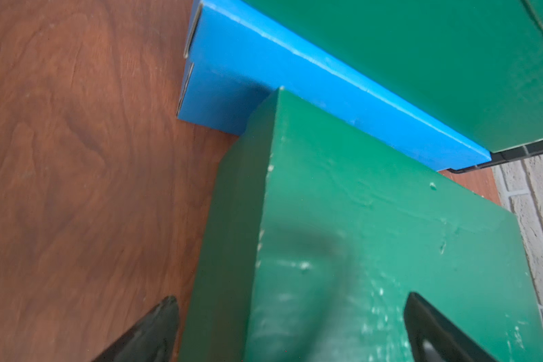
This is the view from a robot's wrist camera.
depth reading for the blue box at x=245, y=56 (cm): 12.8
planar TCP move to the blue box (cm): 2.7 left, 8.3 up
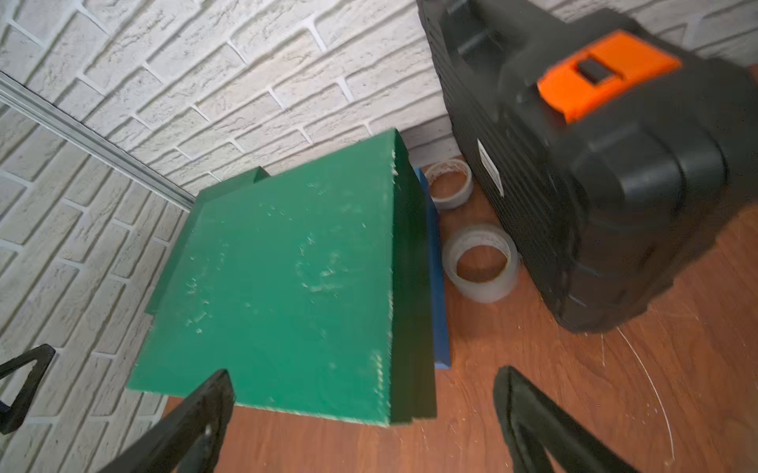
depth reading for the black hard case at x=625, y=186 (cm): 12.1
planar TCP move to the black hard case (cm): 11.6 right, 5.2 up
